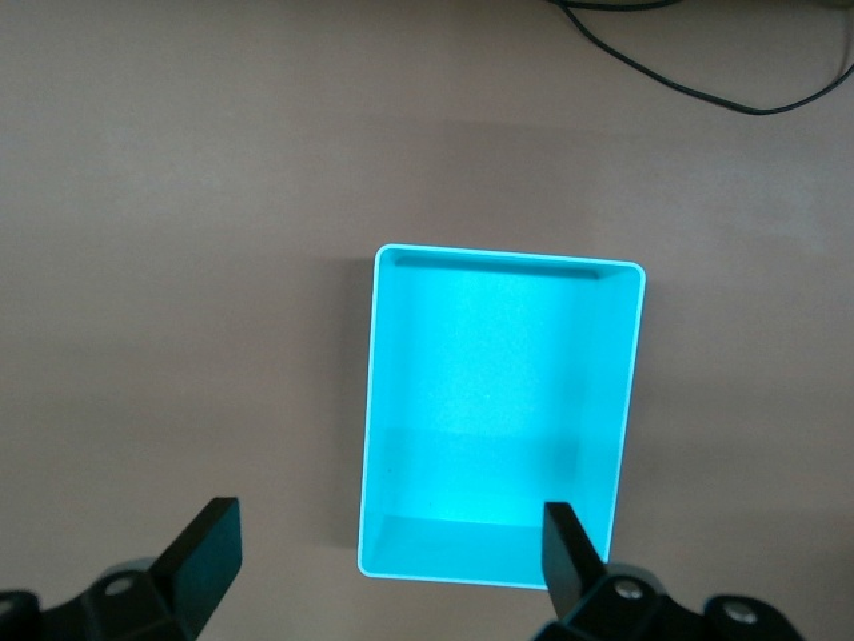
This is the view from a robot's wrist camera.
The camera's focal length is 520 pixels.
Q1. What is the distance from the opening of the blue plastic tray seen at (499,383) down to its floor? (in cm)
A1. 11.5 cm

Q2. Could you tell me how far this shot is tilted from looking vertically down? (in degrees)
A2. 6 degrees

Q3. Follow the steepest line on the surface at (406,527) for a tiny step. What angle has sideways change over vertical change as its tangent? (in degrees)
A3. 3 degrees

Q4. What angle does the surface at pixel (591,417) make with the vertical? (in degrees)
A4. 2 degrees

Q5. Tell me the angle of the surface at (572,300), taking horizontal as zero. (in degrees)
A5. 3 degrees

